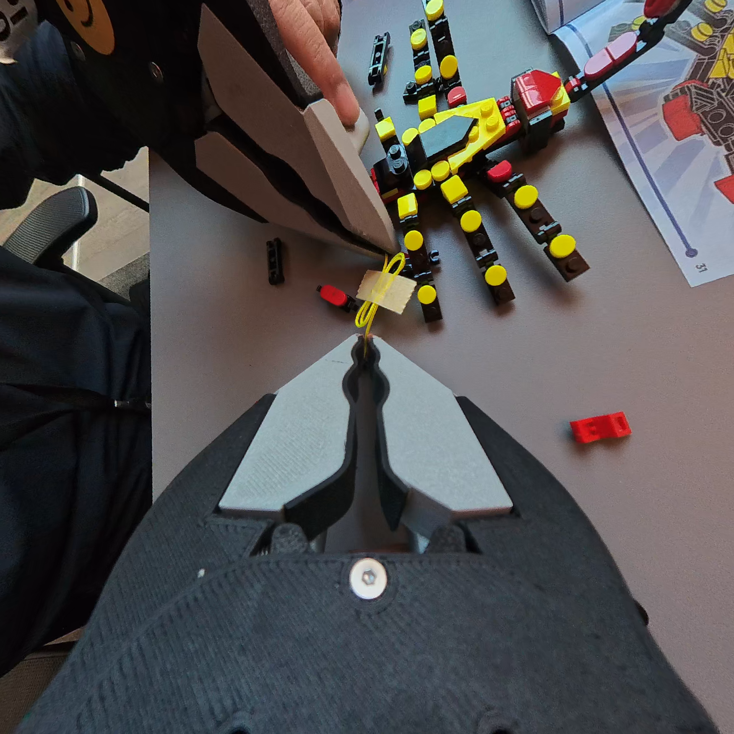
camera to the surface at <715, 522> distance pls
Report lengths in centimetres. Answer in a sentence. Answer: The surface at <715, 522> lies at roughly 10.0 centimetres from the camera.
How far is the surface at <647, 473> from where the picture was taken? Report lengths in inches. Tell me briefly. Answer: The depth of the surface at <647, 473> is 4.3 inches.
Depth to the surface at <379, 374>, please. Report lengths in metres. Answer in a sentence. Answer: Along the camera's viewing axis, the surface at <379, 374> is 0.107 metres out.
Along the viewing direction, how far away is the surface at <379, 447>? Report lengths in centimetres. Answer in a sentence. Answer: Along the camera's viewing axis, the surface at <379, 447> is 8.0 centimetres out.
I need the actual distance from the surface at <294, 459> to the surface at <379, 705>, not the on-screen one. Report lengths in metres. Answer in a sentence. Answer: The vector from the surface at <294, 459> to the surface at <379, 705> has a length of 0.046 metres.
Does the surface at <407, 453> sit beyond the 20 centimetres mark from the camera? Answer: No
